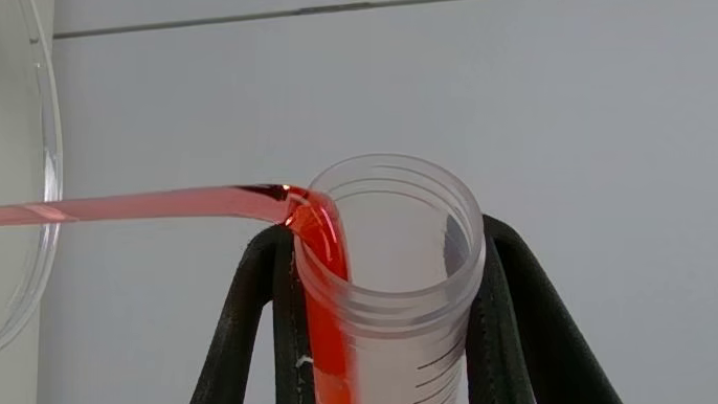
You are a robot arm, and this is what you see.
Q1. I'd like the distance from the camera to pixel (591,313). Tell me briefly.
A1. In this image, the depth of pixel (591,313) is roughly 36.2 centimetres.

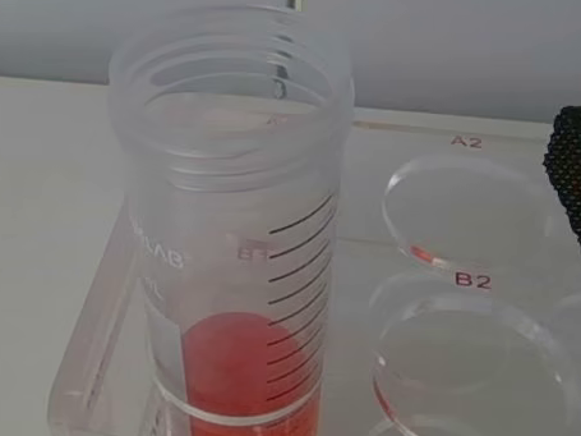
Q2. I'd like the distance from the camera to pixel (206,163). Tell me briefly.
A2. In this image, the depth of pixel (206,163) is roughly 9.3 centimetres.

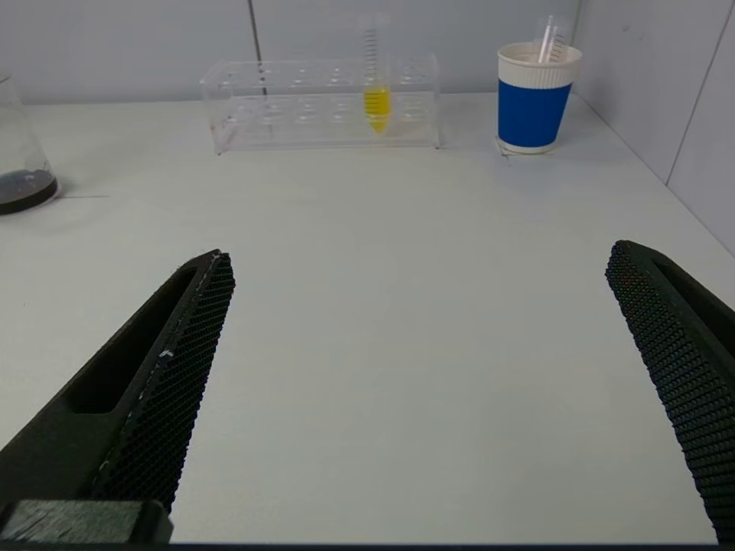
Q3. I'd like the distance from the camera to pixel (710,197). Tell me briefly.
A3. In this image, the depth of pixel (710,197) is roughly 37.5 centimetres.

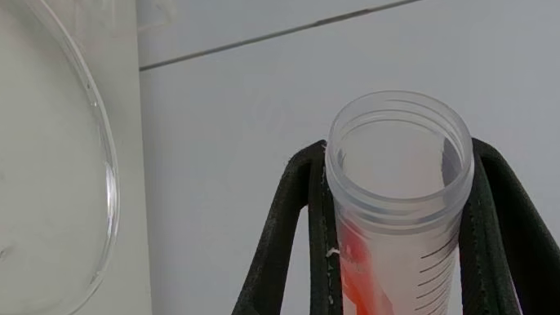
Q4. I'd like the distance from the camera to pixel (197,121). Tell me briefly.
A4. In this image, the depth of pixel (197,121) is roughly 44.0 centimetres.

